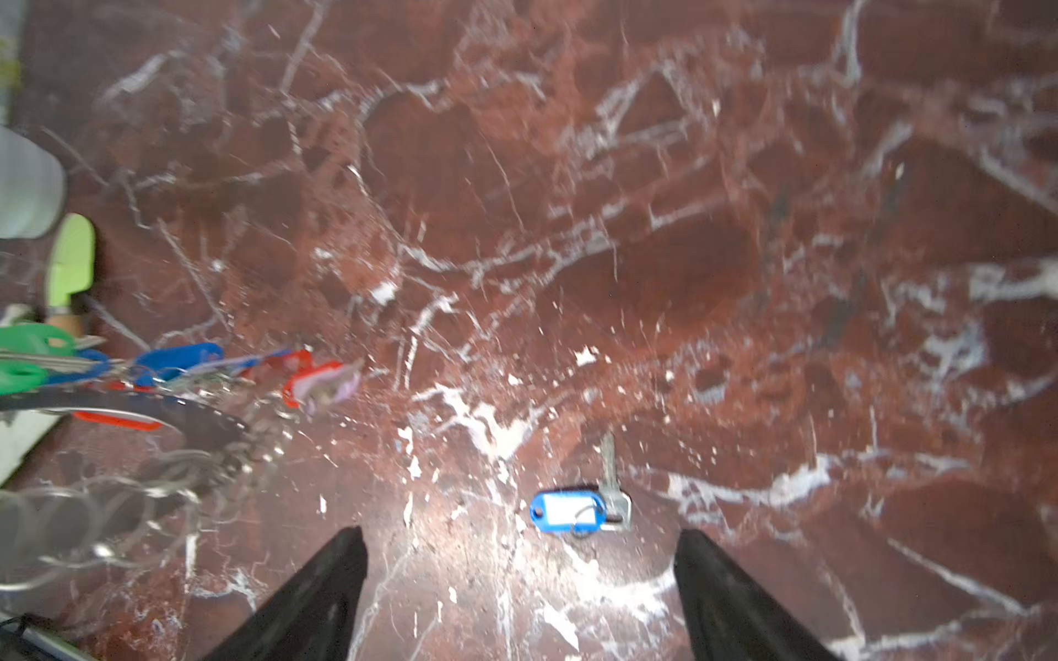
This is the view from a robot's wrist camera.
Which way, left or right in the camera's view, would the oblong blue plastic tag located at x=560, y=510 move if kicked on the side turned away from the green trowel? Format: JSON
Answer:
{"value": "left"}
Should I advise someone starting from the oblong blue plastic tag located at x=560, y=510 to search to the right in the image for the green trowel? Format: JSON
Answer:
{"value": "no"}
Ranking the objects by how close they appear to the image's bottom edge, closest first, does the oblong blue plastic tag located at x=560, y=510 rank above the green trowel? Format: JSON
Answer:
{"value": "yes"}
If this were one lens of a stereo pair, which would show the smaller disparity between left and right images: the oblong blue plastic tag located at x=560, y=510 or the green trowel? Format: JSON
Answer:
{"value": "the green trowel"}
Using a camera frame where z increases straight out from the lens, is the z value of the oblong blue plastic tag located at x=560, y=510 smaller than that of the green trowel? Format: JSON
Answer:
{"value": "yes"}
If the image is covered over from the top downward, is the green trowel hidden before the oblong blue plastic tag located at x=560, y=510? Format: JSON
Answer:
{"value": "yes"}
